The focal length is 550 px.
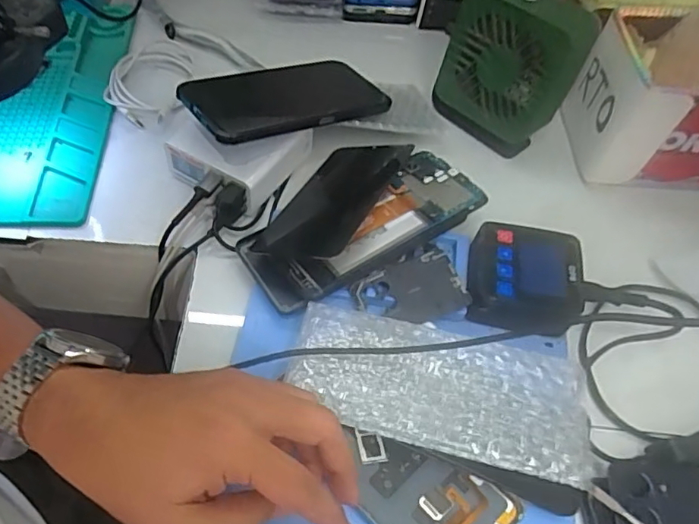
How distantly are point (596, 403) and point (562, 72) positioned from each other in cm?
24.3

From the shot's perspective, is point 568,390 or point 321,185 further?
point 321,185

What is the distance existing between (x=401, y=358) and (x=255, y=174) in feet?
0.602

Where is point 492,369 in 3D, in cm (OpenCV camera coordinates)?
(8.5, 6.7, 35.1)

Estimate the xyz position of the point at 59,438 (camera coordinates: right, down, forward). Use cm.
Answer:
(-13.6, 8.3, 23.5)

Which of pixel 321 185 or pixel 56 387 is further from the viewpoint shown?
pixel 321 185

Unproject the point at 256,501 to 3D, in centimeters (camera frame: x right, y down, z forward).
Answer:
(-4.8, 12.3, 26.8)

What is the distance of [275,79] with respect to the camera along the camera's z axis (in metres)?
0.468

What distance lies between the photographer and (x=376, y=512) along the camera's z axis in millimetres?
317

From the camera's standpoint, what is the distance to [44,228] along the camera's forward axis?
0.413m

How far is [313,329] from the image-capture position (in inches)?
13.86

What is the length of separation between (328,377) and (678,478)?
0.694 feet

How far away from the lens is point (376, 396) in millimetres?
327

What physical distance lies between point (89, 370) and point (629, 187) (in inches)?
17.63

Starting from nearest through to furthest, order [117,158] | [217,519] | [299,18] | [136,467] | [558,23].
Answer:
[136,467], [217,519], [558,23], [117,158], [299,18]

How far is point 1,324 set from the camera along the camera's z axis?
0.999ft

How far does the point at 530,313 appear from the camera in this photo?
1.274ft

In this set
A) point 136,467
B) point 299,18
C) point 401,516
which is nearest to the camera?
point 136,467

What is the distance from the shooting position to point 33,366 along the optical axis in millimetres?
259

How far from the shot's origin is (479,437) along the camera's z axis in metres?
0.322

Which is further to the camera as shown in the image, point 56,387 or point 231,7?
point 231,7

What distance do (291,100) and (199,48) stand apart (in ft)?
0.527

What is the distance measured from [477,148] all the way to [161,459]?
39.2 centimetres
